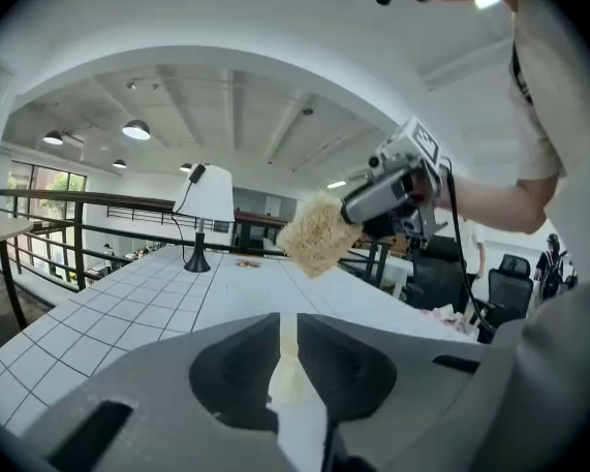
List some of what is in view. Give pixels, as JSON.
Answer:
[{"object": "cup", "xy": [285, 364]}]

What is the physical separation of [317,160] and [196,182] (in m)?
5.756

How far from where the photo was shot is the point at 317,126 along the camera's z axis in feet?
12.052

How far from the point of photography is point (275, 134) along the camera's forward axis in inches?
171.93

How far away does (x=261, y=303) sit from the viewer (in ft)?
1.340

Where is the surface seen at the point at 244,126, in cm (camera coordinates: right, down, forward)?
(-151.4, -336.6, 407.8)

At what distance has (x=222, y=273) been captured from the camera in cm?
54.9

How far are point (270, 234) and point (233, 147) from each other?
380.6 cm

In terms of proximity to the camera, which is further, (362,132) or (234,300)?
(362,132)

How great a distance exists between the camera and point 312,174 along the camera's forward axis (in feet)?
22.147

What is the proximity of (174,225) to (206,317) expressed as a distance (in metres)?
6.699

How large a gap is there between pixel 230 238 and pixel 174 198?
9.195 feet

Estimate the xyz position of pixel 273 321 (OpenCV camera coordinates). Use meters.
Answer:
(-0.014, 0.058, 0.096)

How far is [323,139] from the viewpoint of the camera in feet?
13.935

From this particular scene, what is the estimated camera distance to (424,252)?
1.189m

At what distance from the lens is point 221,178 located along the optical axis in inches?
18.98

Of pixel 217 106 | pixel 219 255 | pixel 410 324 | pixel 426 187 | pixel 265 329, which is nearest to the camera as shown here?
pixel 265 329

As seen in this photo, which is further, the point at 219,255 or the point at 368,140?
the point at 368,140
